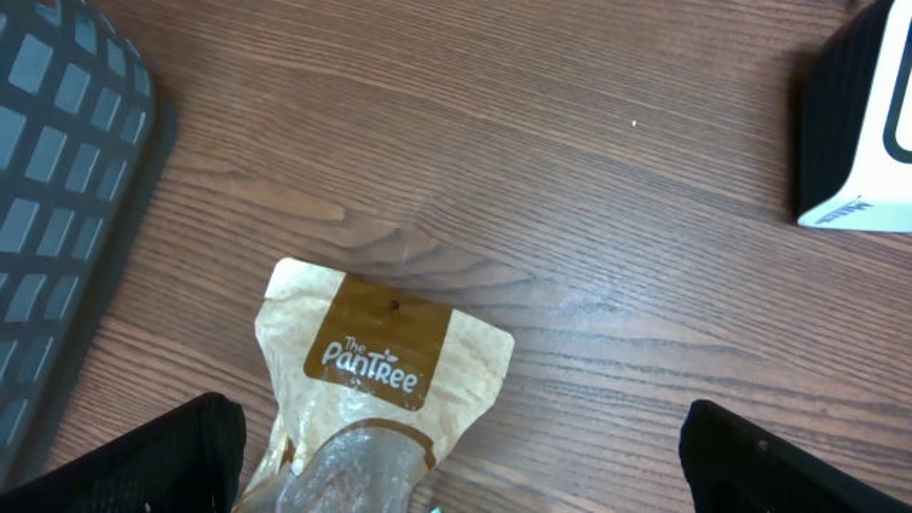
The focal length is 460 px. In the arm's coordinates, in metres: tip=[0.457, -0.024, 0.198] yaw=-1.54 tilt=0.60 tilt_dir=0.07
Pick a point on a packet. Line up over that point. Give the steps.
Packet: pixel (388, 364)
Spot straight below the gripper: (463, 359)
Error right in the image ≈ -0.041 m
Error up in the image ≈ -0.002 m
Image right, in the arm's axes = (cos(yaw), sin(yaw)) = (cos(-1.54), sin(-1.54)) = (0.031, -1.000)
Image up, in the arm's axes = (-sin(yaw), cos(yaw)) = (1.000, 0.031)
Move = error right × image right + error up × image up = -0.041 × (0.031, -1.000) + (-0.002) × (1.000, 0.031) = (-0.003, 0.041) m
Target = tip + move = (0.457, -0.024) + (-0.003, 0.041) = (0.454, 0.017) m
Length of the move = √((-0.003)² + 0.041²) = 0.041 m
Lined up before moving (within 0.02 m)? 0.041 ≥ 0.02, so no
